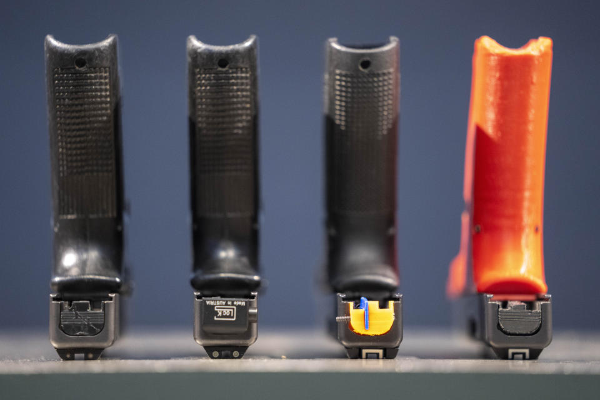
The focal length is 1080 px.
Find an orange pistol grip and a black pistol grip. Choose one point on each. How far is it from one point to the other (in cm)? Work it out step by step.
Orange pistol grip: at (505, 171), depth: about 44.3 cm
Black pistol grip: at (223, 167), depth: about 44.1 cm
Gap across the image: about 11.6 cm
Depth gap = 44.3 - 44.1 = 0.2 cm
Straight-line distance = sqrt(gap across the image^2 + depth gap^2) = sqrt(11.6^2 + 0.2^2) = 11.6 cm
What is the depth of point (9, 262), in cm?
53.7
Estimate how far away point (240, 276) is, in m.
0.42
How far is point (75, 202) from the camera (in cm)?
43.7
